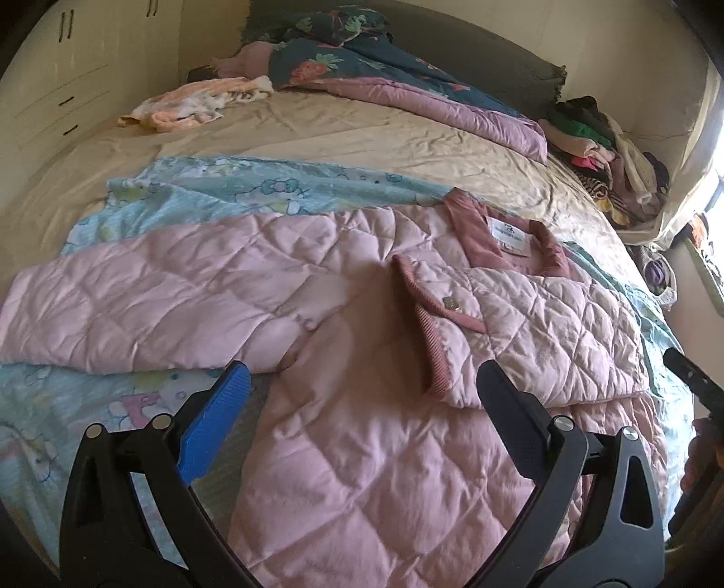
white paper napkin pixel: No white paper napkin in view
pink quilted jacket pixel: (371, 434)
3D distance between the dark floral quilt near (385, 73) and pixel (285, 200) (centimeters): 87.0
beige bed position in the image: (362, 135)
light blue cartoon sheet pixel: (254, 185)
